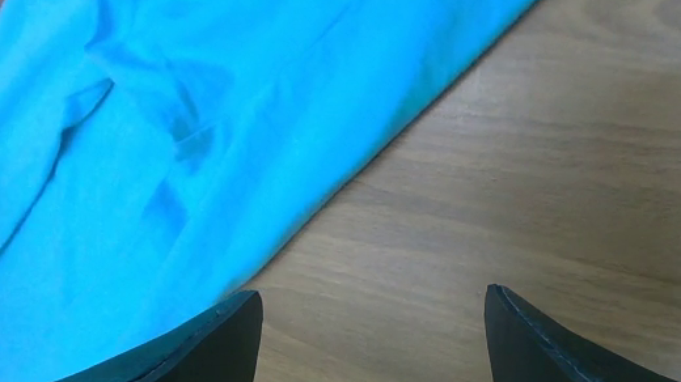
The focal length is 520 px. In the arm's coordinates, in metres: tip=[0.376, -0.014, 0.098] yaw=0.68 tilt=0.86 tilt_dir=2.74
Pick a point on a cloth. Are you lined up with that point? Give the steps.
Cloth: pixel (187, 77)
Going straight down, the gripper lands at: (462, 257)
Offset right in the picture ≈ -0.131 m
Offset up in the picture ≈ 0.079 m
Picture right, in the arm's axes = (cos(yaw), sin(yaw)) = (cos(0.68), sin(0.68)) = (0.778, 0.629)
Picture up, in the arm's axes = (-sin(yaw), cos(yaw)) = (-0.629, 0.778)
Move = offset right × picture right + offset up × picture up = -0.131 × (0.778, 0.629) + 0.079 × (-0.629, 0.778) = (-0.152, -0.021) m
New position = tip + move = (0.376, -0.014) + (-0.152, -0.021) = (0.224, -0.035) m
Distance to move = √((-0.152)² + (-0.021)²) = 0.153 m
Lined up (within 0.02 m)? 0.153 ≥ 0.02, so no
